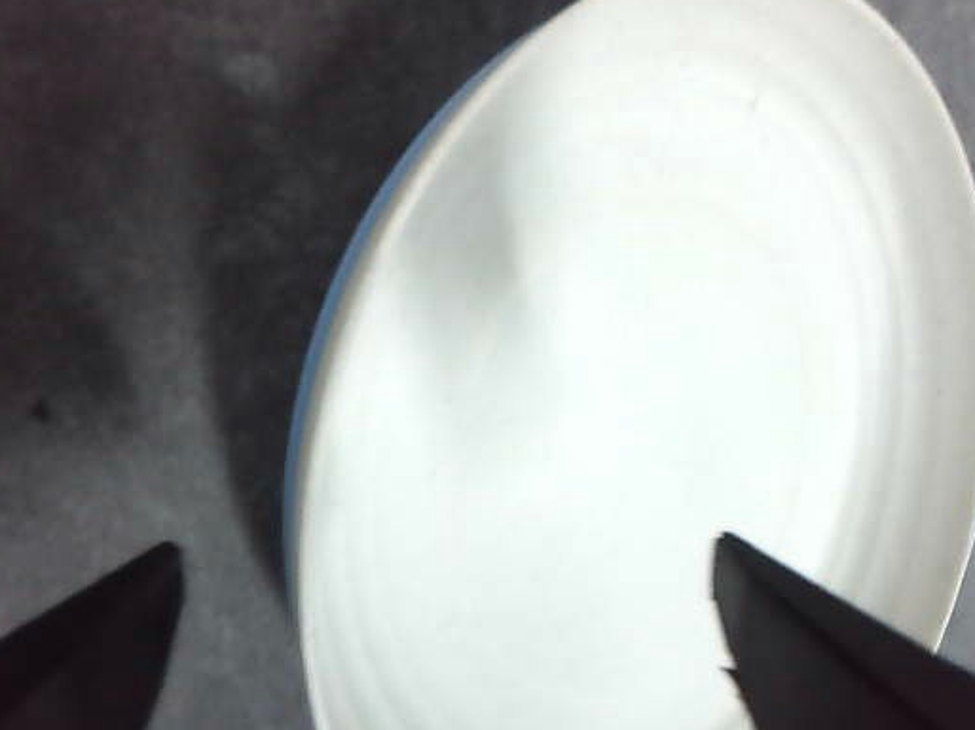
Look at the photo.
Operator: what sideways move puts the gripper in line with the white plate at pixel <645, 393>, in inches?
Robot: Right by 1.7in
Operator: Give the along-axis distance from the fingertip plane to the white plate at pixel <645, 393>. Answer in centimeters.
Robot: 7.7cm
